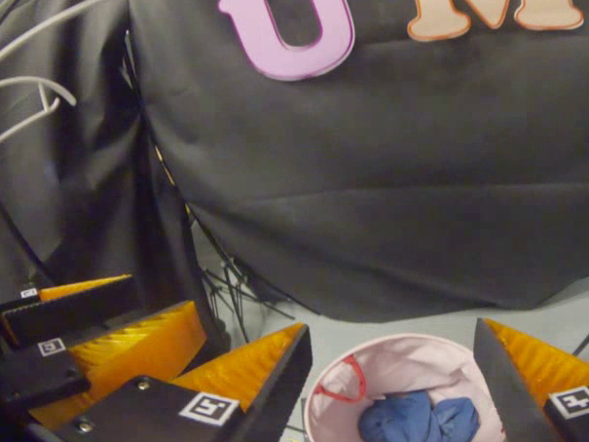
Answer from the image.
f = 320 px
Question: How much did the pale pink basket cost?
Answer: Can't tell from the photo.

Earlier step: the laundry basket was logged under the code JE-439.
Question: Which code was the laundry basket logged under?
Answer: JE-439

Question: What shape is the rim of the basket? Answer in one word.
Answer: Round

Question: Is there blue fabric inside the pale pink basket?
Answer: Yes, there is blue fabric in the basket.

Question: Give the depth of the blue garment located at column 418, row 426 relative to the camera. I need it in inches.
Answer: 18.4

